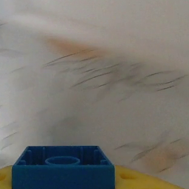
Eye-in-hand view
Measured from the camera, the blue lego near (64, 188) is 6.8 centimetres away.
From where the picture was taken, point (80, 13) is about 7.9 centimetres away.
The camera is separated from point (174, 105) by 11.7 centimetres.
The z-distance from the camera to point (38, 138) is 11.3 centimetres.
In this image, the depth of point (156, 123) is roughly 11.6 centimetres.
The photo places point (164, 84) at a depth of 11.7 centimetres.
